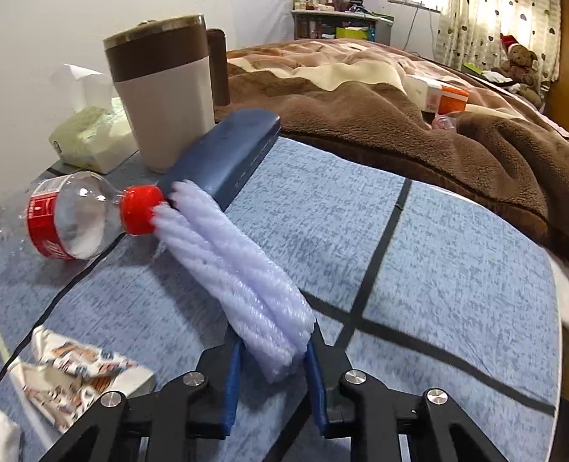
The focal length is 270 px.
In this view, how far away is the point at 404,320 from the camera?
0.413 ft

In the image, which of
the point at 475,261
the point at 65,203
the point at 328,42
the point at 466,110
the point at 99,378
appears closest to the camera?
the point at 99,378

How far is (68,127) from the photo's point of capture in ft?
0.746

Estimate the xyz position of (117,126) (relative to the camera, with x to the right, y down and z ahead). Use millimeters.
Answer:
(-164, -110, 225)

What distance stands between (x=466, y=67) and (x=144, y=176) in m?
2.306

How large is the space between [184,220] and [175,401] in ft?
0.313

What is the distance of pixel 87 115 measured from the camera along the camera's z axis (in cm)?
21.8

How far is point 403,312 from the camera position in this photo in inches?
5.08

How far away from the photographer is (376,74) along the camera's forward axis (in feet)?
1.614

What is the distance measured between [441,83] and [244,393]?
0.652 meters

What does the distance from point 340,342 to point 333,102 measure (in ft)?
1.333

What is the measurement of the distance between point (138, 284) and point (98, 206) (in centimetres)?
5.7

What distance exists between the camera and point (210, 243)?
127 millimetres

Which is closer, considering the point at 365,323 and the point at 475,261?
the point at 365,323

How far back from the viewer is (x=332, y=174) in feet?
0.705

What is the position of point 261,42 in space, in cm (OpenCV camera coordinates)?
(-13.7, -136.5, 162.4)

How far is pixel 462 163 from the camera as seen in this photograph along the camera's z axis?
328 millimetres

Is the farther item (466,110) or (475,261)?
(466,110)

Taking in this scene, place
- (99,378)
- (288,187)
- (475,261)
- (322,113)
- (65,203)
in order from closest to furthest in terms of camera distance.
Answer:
(99,378) → (65,203) → (475,261) → (288,187) → (322,113)

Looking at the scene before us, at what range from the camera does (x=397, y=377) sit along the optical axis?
10.6cm

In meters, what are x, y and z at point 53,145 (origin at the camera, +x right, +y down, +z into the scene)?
(-0.290, -0.121, 0.246)

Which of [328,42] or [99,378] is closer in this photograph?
[99,378]
